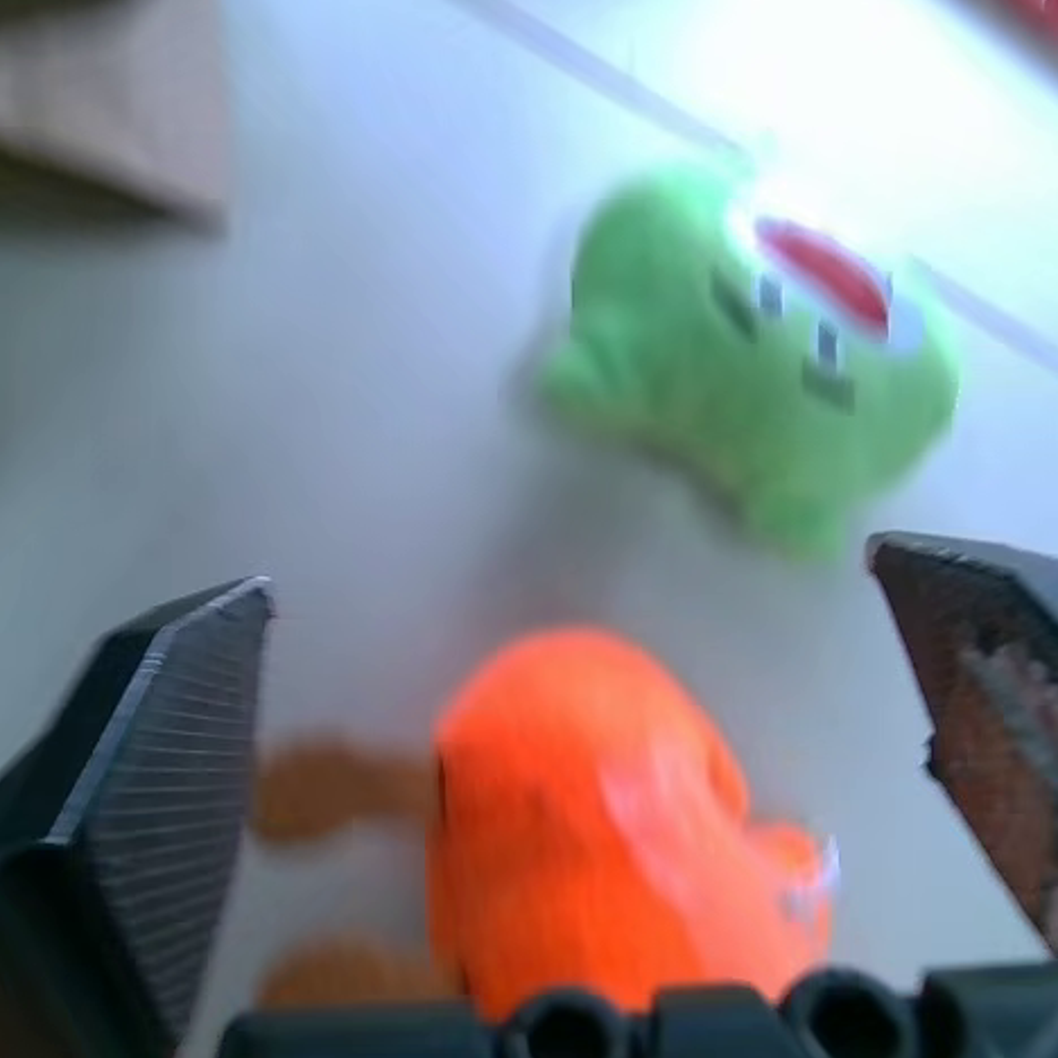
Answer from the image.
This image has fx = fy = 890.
Let me know the length of the green plush toy at (735,344). Use inches.
3.7 inches
Test: the green plush toy at (735,344) width greater than 5 inches?
no
What distance separates the green plush toy at (735,344) from the camera, in inches?
7.7 inches
Length of the straight line joining the rounded orange plush toy at (600,862) and the green plush toy at (735,344), in inches?
4.6 inches
